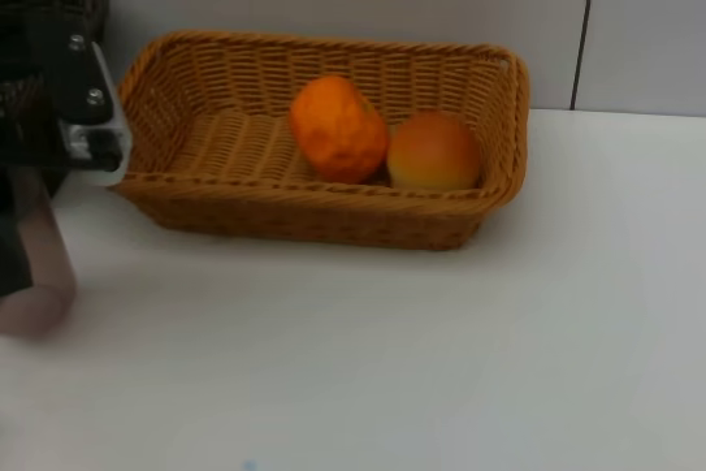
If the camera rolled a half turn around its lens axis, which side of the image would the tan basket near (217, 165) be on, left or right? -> right
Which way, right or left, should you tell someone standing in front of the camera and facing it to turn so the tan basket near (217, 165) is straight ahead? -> right
